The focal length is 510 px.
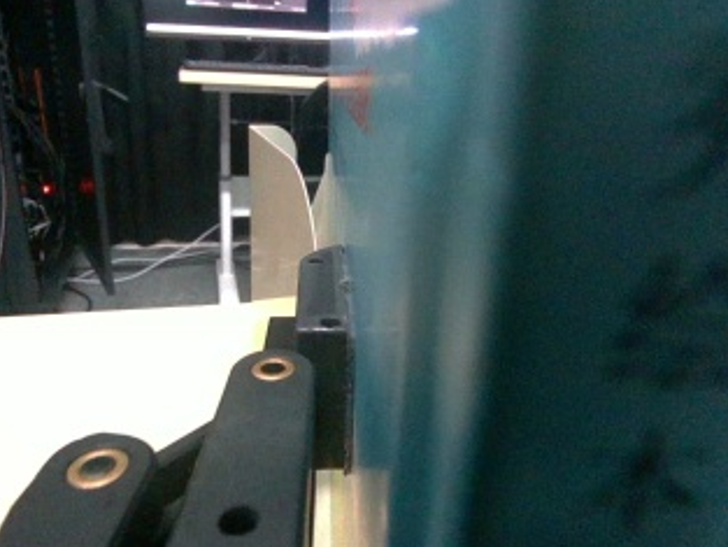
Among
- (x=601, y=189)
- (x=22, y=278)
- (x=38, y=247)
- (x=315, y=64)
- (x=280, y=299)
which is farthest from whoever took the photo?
(x=315, y=64)

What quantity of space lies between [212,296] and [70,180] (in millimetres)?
612

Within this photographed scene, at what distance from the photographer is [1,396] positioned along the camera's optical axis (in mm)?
293

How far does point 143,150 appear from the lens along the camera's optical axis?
69.76 inches

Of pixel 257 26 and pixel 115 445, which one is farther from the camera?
pixel 257 26

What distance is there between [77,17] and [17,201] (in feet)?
1.60

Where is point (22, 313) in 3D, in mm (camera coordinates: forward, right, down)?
(1238, -891, 103)

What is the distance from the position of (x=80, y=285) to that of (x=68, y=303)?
12.4cm

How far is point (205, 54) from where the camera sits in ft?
5.26

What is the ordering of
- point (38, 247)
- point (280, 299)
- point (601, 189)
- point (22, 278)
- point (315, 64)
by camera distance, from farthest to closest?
point (315, 64) > point (38, 247) > point (22, 278) > point (280, 299) > point (601, 189)

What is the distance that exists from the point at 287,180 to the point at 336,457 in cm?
11.4

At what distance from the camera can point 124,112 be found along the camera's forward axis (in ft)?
5.58

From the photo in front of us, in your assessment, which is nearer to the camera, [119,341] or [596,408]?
[596,408]

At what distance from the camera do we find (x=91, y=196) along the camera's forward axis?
1387 millimetres

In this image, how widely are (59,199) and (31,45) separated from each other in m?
0.49

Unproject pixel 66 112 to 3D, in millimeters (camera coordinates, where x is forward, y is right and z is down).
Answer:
(1521, -945, -510)

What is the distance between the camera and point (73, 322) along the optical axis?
0.38m

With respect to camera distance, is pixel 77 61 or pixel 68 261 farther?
pixel 68 261

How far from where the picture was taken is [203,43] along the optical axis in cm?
159.1

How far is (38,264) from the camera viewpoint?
1.45 metres

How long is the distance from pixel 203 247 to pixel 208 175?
0.926 feet

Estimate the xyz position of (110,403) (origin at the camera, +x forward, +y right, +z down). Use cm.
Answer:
(30.1, -15.8, 8.1)

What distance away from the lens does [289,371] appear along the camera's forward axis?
8.0cm
